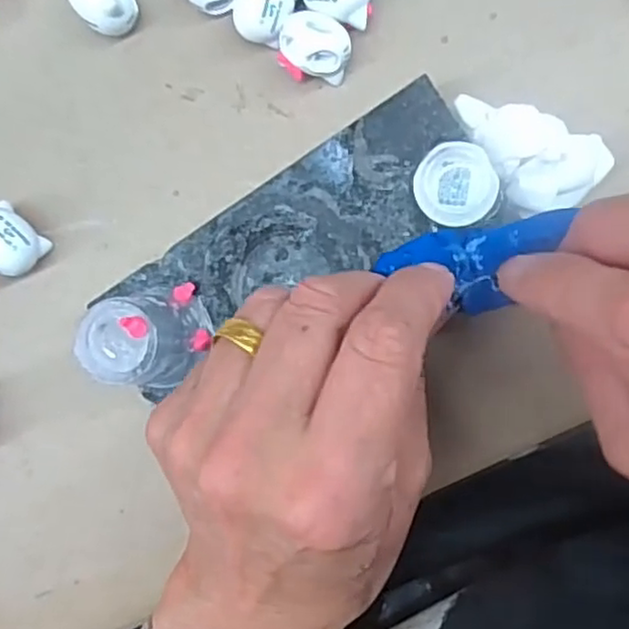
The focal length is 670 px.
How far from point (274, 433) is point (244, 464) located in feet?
0.03

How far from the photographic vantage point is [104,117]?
10.67 inches

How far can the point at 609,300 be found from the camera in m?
0.15

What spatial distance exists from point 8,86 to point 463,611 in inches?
10.13

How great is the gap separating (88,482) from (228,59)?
0.566 feet

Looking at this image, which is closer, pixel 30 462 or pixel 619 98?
pixel 619 98

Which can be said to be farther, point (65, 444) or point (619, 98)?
point (65, 444)

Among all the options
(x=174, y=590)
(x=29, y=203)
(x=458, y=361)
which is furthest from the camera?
(x=29, y=203)

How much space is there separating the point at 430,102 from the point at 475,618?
17.4 cm

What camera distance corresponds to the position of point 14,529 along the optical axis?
0.913 feet

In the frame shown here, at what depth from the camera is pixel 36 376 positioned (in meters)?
0.27

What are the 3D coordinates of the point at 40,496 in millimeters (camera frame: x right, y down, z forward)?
(-106, 71, 274)

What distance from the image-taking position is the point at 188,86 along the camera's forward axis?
0.27 meters

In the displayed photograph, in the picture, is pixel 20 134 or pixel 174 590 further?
pixel 20 134

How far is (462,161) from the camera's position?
229 mm

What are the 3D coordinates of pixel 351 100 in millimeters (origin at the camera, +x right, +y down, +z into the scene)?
(15, -82, 259)

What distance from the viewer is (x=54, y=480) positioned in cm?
27.3

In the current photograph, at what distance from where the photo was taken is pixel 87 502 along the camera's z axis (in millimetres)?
269

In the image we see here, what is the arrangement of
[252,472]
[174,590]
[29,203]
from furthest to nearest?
1. [29,203]
2. [174,590]
3. [252,472]

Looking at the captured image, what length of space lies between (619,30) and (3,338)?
0.866 ft

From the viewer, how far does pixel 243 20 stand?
253mm

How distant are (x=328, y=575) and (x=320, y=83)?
7.02 inches

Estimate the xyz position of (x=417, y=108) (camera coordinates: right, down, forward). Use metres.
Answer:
(0.037, -0.072, 0.233)
